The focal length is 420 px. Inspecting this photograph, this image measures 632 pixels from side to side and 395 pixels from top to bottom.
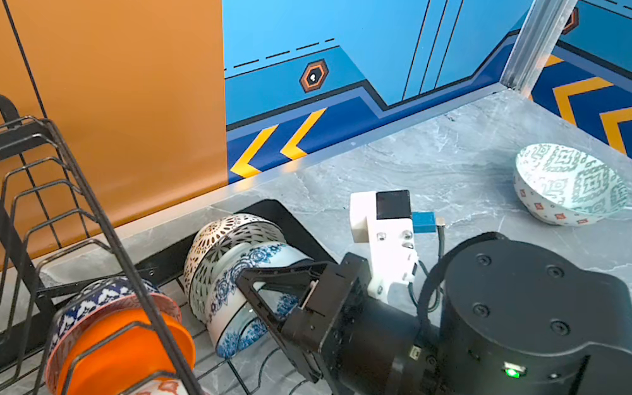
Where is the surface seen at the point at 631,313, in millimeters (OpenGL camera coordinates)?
(121, -42, -196)

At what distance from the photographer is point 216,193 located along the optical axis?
1.897 ft

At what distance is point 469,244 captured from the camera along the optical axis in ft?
0.756

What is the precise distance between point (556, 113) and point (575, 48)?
109 mm

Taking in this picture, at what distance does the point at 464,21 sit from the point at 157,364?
643 millimetres

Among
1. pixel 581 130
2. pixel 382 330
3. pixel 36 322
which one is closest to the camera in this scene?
pixel 382 330

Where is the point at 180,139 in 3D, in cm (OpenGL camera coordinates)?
(-17.2, 6.8, -50.7)

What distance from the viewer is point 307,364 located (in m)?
0.279

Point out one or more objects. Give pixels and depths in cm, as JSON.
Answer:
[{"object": "pale green patterned bowl", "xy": [570, 185], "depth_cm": 62.5}, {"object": "table", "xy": [434, 150], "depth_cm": 68.2}, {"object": "white-blue floral bowl", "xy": [229, 318], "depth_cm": 34.1}]

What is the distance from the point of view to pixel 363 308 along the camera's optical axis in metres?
0.283

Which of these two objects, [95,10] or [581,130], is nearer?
[95,10]

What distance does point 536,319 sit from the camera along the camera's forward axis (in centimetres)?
19.2

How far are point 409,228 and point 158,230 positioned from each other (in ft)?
1.068

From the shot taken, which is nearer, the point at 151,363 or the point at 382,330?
the point at 382,330

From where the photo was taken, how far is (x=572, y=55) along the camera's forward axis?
2.627ft

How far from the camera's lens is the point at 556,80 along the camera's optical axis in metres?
0.837

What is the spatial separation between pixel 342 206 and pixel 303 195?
5.3 cm

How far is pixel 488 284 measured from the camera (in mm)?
205
